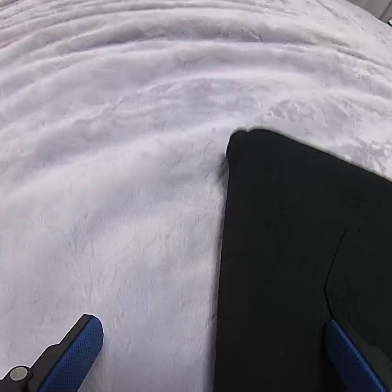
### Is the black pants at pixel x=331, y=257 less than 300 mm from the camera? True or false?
true

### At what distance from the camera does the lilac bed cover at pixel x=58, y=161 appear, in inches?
I'd say 7.0 in.

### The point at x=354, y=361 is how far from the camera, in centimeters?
6.9 cm, roughly.

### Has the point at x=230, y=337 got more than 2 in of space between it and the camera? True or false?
true

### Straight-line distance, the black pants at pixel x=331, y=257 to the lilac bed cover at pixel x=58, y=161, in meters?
That's roughly 0.185 m.

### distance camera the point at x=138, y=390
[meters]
Looks like 0.105 m.

